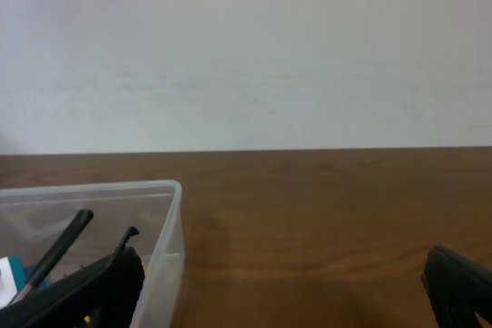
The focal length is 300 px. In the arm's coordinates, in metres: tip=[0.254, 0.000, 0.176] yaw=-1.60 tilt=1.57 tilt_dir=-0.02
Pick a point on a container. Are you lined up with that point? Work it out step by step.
Container: pixel (33, 210)
Going straight down, the gripper lands: below the image
Gap right in the image ≈ -0.275 m
Gap up in the image ≈ 0.191 m
Image right, in the arm's axes = (cos(yaw), sin(yaw)) = (cos(-1.60), sin(-1.60)) = (-0.029, -1.000)
Image up, in the arm's axes = (-sin(yaw), cos(yaw)) = (1.000, -0.029)
Move = gap right · image right + gap up · image up = -0.275 · (-0.029, -1.000) + 0.191 · (1.000, -0.029) = (0.199, 0.269) m
Target = tip + move = (0.254, 0.000) + (0.199, 0.269) = (0.453, 0.269) m
Length of the move = √(0.199² + 0.269²) = 0.335 m
Lined up (within 0.02 m)? 0.335 ≥ 0.02, so no
